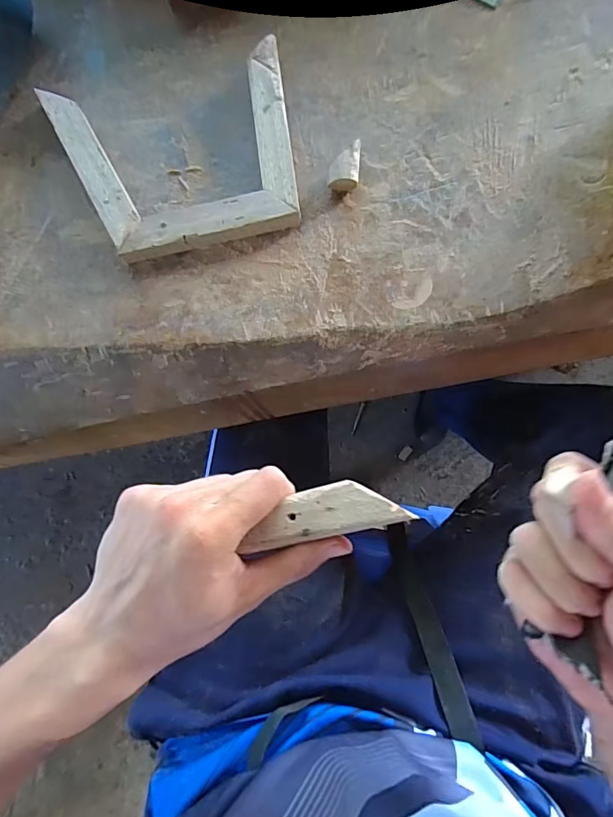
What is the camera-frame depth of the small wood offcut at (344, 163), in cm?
35.0
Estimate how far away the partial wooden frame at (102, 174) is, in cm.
35.9
